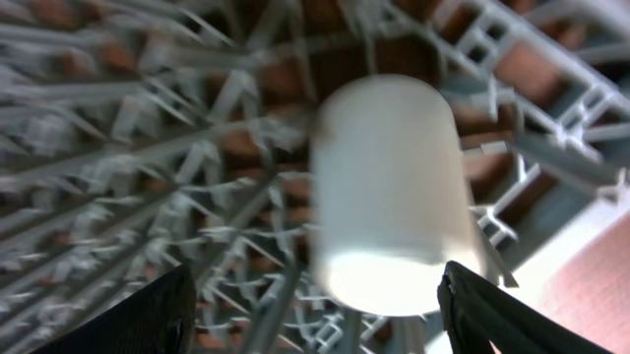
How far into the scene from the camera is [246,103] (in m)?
0.20

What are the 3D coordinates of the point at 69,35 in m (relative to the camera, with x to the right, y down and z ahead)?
(-0.162, -0.093, 0.211)

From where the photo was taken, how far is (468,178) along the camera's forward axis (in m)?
0.20

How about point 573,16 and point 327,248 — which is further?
point 573,16

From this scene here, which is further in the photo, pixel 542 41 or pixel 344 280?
pixel 542 41

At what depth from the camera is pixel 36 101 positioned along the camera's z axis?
0.23 m

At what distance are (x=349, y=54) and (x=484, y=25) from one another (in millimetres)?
72

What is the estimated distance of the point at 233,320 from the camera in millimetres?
251

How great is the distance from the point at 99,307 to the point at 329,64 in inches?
9.52

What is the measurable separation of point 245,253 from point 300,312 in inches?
2.36

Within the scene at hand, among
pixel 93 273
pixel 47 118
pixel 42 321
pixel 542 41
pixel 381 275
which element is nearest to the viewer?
pixel 381 275

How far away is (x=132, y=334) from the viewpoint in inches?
2.74

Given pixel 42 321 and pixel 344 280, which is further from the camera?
pixel 42 321

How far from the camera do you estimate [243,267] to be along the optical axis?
0.770ft

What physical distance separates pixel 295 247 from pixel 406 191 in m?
0.13

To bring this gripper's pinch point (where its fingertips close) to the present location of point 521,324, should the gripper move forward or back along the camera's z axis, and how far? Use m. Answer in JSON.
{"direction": "back", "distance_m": 0.028}

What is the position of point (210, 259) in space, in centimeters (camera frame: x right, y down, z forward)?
(-6.2, 5.1, 19.5)

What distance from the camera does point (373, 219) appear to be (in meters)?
0.11

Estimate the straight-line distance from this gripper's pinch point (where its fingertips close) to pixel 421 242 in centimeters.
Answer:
4.0

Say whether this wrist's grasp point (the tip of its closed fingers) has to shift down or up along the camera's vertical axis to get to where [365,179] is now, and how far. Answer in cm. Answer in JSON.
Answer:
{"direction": "up", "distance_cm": 3.3}

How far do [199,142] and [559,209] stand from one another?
0.22 m

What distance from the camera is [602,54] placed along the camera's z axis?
0.15 m

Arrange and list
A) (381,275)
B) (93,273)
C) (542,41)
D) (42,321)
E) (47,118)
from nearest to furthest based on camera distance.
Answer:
1. (381,275)
2. (542,41)
3. (93,273)
4. (47,118)
5. (42,321)

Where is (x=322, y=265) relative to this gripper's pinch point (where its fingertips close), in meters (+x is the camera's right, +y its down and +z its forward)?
(0.004, -0.002, 0.022)

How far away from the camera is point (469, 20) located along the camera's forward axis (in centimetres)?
17.2

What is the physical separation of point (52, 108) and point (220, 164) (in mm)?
128

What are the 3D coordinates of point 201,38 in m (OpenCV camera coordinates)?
(-0.068, -0.084, 0.195)
